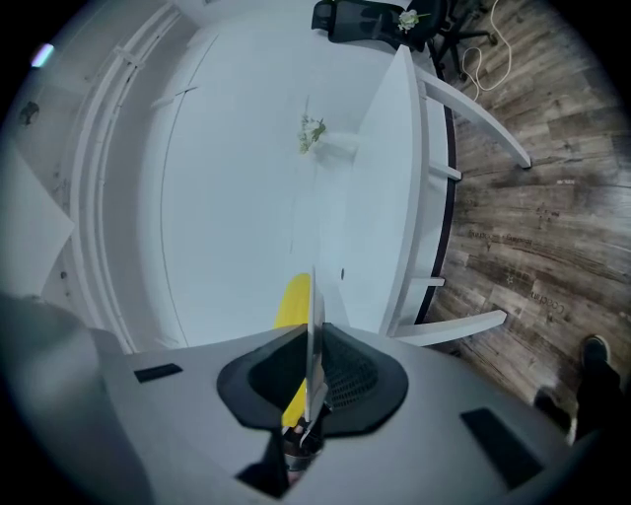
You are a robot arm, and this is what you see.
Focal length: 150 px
Please report the distance between the lens and pixel [296, 135].
(A) 77.2 centimetres
(B) 35.6 centimetres
(C) 16.4 centimetres
(D) 7.6 centimetres
Answer: A
Please report the distance between the lens and pixel [350, 211].
(A) 77.2 centimetres
(B) 41.7 centimetres
Answer: A
Please report the distance between the lens and pixel [256, 252].
(A) 52.5 centimetres
(B) 93.6 centimetres
Answer: B
